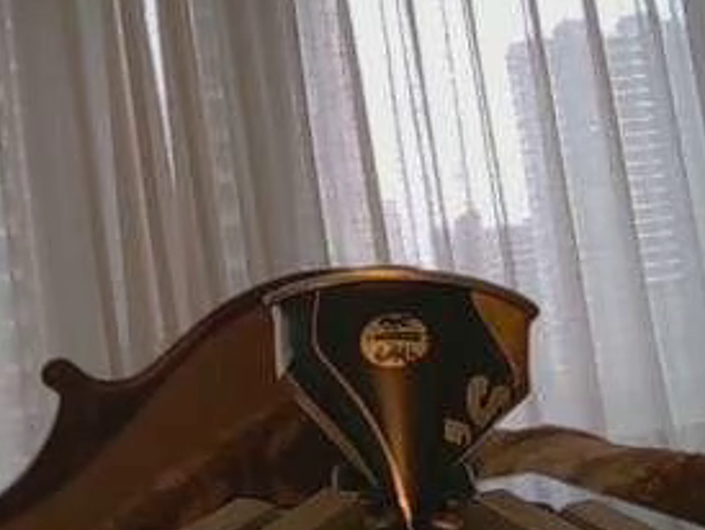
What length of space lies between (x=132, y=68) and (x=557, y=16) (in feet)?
3.87

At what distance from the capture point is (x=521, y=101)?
2765 millimetres

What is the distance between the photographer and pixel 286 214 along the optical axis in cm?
264.4

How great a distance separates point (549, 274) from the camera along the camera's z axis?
8.899 feet

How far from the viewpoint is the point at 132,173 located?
2.57 meters

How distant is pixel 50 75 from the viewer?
2.56m

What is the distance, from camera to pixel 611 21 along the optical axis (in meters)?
2.84

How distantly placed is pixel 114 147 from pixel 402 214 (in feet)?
2.52

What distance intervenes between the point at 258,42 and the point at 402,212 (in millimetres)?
596

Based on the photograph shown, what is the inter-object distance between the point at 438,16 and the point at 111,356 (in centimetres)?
126.2

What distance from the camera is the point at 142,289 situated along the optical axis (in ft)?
8.33

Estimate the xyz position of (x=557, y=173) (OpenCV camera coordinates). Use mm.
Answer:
(559, -250, 2749)

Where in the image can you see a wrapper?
[402, 371]

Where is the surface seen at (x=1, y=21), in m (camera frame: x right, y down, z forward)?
(-0.894, -0.620, 2.547)

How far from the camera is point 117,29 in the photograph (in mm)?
2606
